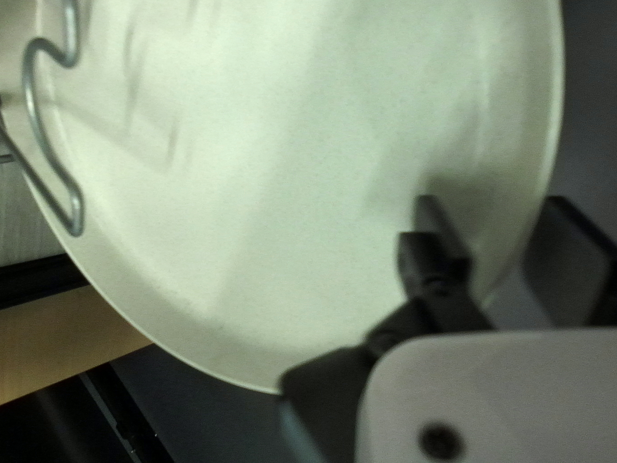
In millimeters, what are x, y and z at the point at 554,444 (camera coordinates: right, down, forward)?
(35, 31, 67)

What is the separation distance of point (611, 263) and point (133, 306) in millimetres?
211

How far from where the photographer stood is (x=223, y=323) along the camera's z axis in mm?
236

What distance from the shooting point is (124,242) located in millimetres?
256

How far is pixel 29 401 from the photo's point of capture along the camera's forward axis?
0.668m

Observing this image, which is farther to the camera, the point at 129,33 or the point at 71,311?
the point at 71,311

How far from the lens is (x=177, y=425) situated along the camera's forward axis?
644 millimetres

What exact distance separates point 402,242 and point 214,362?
0.404 feet

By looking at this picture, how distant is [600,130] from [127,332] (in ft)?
1.359

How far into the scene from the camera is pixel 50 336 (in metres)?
0.373

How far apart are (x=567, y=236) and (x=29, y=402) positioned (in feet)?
2.480

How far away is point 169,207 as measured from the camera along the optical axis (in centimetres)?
24.5

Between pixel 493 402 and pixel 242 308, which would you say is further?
pixel 242 308

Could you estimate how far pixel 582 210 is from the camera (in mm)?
304

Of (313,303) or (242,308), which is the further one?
(242,308)

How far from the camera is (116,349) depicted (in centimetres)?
44.7

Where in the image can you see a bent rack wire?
(38, 125)

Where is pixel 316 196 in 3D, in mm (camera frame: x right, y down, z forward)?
(4, -15, 201)
